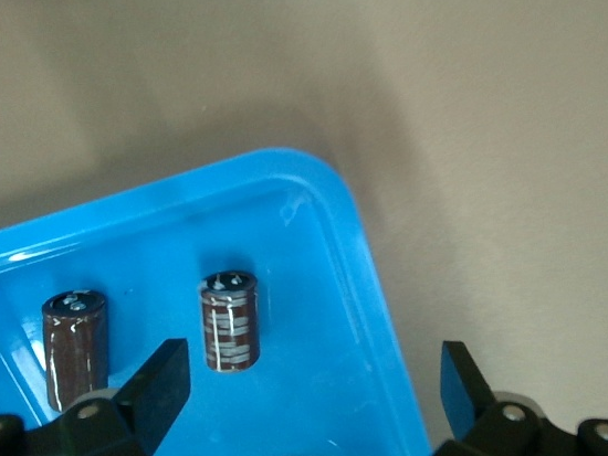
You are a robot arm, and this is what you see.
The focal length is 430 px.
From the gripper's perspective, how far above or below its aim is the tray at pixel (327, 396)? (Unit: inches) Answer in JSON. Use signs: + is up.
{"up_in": -2.5}

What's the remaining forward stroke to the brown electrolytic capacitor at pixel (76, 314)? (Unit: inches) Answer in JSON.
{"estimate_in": 2.4}

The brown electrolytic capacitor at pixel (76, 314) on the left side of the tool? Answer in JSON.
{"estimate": true}

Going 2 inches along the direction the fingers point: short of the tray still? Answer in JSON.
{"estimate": true}

